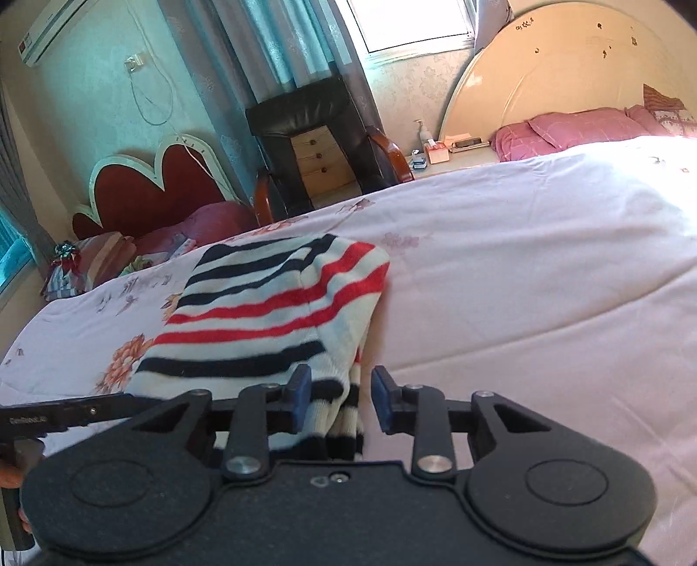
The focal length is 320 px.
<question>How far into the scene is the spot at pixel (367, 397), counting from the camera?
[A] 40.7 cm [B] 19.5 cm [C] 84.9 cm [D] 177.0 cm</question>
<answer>[B] 19.5 cm</answer>
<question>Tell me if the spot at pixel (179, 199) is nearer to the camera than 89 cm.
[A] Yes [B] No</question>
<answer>[B] No</answer>
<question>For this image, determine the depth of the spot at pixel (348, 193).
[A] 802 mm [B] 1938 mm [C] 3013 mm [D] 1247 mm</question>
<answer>[D] 1247 mm</answer>
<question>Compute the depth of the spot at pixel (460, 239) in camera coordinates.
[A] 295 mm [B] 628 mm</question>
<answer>[A] 295 mm</answer>
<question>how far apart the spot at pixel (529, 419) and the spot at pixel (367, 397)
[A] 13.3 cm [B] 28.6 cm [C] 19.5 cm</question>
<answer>[A] 13.3 cm</answer>
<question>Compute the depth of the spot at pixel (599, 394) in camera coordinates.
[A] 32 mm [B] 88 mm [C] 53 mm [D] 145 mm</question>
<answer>[D] 145 mm</answer>
